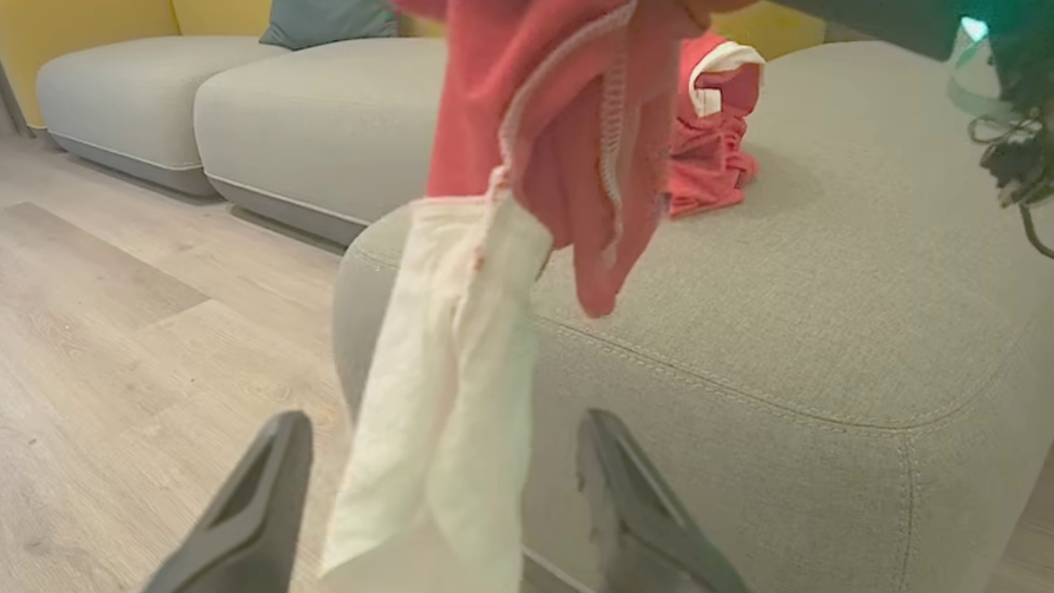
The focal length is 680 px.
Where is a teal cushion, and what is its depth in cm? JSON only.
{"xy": [329, 8], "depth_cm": 174.9}
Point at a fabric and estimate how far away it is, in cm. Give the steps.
Position in the image: (722, 64)
Opposite edges: (709, 210), (721, 38)
Size in pixels = √((721 − 709)² + (210 − 38)²) = 172 px
Actual size ≈ 12.1 cm
Depth = focal length × actual size / size in pixels = 680 × 12.1 / 172 = 47.8 cm
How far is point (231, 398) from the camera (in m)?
1.03
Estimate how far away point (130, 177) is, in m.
2.16
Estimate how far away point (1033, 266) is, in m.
0.46
